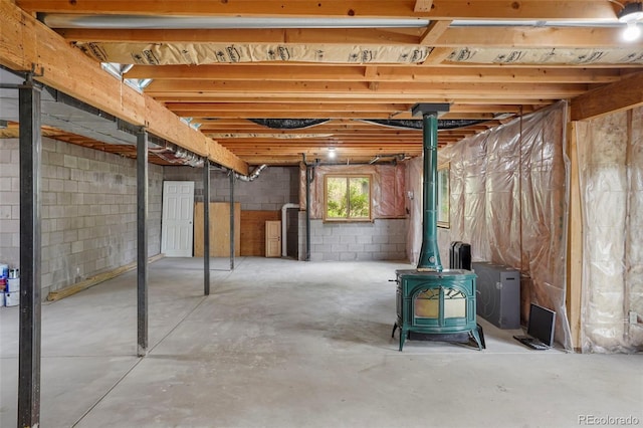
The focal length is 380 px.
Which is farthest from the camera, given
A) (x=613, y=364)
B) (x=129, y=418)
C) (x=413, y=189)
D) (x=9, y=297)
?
(x=413, y=189)

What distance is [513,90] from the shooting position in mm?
3176

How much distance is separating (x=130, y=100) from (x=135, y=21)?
3.57ft

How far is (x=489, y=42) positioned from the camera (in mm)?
2178

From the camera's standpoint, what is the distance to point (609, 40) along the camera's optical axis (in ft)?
7.18

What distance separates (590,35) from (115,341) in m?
4.47

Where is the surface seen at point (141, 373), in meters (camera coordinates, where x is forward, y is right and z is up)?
(2.96, -1.42, -1.25)

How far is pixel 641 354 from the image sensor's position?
3.34 m

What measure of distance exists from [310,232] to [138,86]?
6077 millimetres

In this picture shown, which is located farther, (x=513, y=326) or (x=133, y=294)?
(x=133, y=294)

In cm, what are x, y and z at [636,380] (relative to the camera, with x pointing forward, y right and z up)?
(283, 237, -125)

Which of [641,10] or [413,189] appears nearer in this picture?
[641,10]

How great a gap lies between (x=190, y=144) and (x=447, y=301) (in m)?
3.30

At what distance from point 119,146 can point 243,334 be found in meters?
4.24

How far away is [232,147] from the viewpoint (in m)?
6.43

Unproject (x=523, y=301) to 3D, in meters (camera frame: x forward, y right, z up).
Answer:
(4.07, 2.19, -0.95)

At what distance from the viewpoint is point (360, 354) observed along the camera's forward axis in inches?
132

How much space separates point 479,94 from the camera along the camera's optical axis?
3.27m

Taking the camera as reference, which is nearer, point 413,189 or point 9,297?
point 9,297

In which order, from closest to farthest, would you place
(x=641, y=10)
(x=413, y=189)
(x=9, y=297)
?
(x=641, y=10), (x=9, y=297), (x=413, y=189)

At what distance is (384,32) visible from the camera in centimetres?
220

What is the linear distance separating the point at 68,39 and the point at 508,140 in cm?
427

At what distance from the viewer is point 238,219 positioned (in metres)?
9.32
